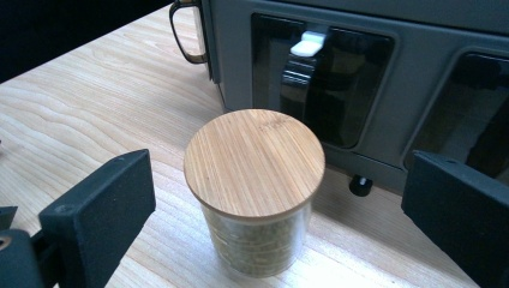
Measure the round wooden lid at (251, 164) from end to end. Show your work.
Real size: about 6.5 cm
Endpoints: (184, 164), (324, 164)
Size in pixels = 324 - 184 = 140 px
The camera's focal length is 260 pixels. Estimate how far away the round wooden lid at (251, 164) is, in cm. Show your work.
Distance = focal length * real size / size in pixels = 260 * 6.5 / 140 = 12.1 cm
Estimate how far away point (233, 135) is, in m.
0.135
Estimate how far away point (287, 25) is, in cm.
14.9
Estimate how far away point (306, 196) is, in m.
0.109
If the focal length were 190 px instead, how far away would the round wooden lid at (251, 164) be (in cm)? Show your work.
Distance = focal length * real size / size in pixels = 190 * 6.5 / 140 = 8.8 cm
